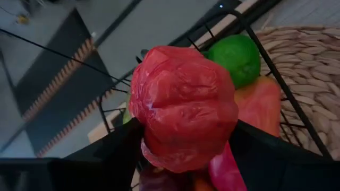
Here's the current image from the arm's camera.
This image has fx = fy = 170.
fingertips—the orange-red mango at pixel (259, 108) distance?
8.1 centimeters
